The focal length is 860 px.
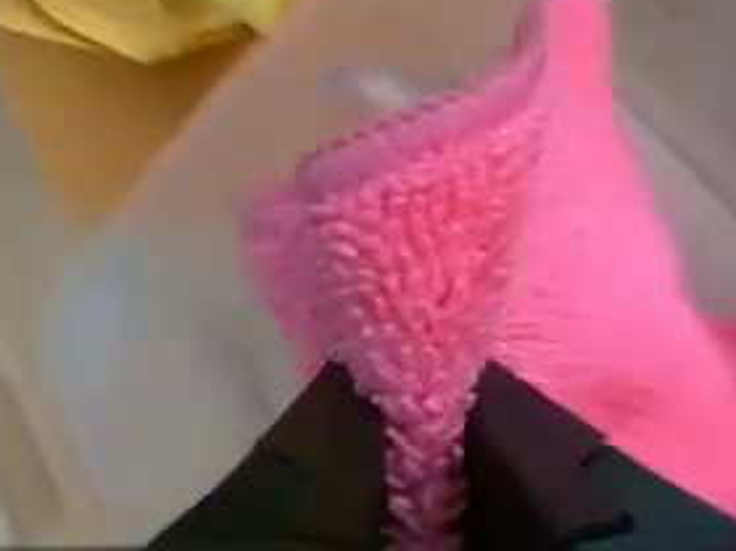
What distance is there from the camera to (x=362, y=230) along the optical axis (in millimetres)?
91

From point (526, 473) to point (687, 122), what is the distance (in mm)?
163

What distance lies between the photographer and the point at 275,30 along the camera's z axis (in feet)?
0.643

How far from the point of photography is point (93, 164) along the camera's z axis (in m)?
0.234

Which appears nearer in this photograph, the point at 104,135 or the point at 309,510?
the point at 309,510

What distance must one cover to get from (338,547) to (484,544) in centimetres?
2.4

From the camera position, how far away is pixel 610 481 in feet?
0.226

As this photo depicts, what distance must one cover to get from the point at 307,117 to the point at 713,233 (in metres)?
0.102

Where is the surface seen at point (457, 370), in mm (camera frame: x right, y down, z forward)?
(9, 10, 90)

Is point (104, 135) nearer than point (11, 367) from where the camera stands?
Yes

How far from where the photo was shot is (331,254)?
0.298 feet

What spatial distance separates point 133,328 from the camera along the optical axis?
0.242m

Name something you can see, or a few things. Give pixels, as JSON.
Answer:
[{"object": "pink towel", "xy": [581, 278]}]

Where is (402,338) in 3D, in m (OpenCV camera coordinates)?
(0.003, 0.006, 0.087)

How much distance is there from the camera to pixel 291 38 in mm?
197

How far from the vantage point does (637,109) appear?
0.216 m

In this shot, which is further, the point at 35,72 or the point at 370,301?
the point at 35,72
